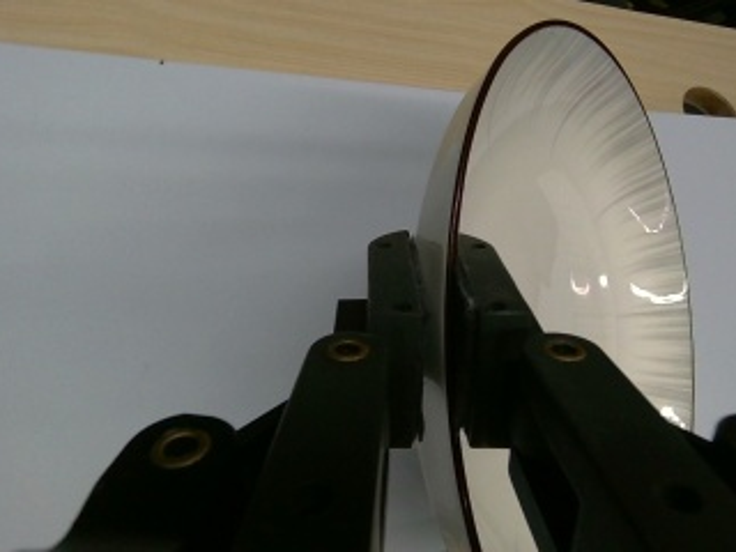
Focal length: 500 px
depth to the point at (629, 401): 2.5 inches.
depth to the point at (571, 143): 6.9 inches.
depth to the point at (139, 215): 7.9 inches.
depth to the point at (332, 256): 8.4 inches.
depth to the point at (180, 102): 8.7 inches.
depth to the point at (583, 251): 7.3 inches.
